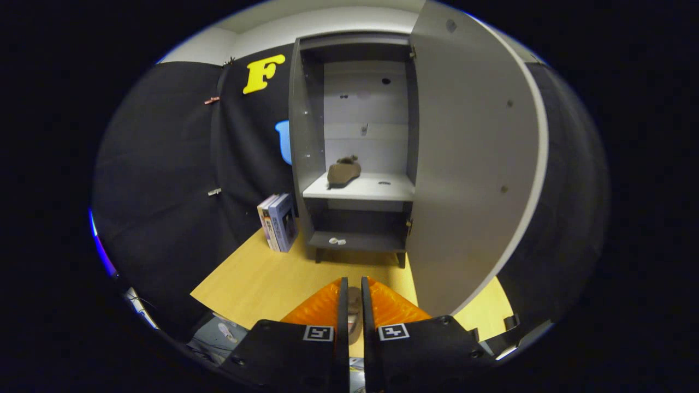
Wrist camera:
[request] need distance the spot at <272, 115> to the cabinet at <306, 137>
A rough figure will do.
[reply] 48 cm
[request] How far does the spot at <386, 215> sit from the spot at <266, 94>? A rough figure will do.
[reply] 96 cm
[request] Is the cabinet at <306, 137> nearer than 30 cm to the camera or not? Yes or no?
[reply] no
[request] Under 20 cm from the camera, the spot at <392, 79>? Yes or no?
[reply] no
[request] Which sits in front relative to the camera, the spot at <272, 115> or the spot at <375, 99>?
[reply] the spot at <375, 99>
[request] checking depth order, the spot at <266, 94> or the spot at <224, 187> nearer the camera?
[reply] the spot at <266, 94>
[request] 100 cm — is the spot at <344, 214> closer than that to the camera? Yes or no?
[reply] yes
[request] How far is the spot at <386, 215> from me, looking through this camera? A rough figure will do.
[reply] 79 cm
